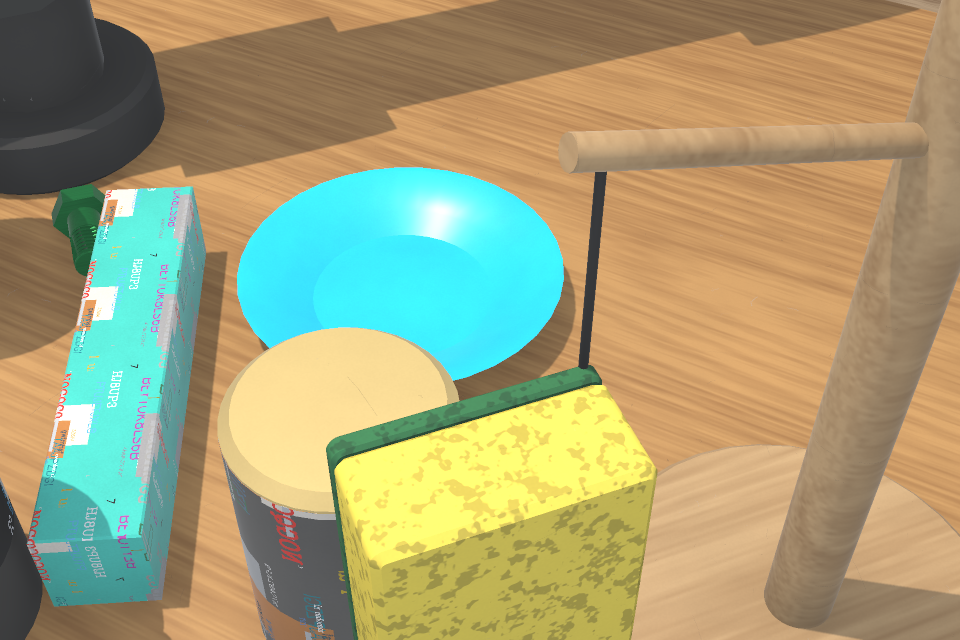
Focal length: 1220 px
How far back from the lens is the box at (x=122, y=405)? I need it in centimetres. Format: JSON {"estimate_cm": 46}
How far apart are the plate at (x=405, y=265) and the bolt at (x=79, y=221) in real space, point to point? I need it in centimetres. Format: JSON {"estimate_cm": 15}
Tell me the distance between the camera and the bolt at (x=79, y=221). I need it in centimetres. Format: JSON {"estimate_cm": 57}
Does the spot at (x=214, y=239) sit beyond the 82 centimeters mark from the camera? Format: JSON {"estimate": false}
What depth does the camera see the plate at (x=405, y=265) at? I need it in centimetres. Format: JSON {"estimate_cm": 57}
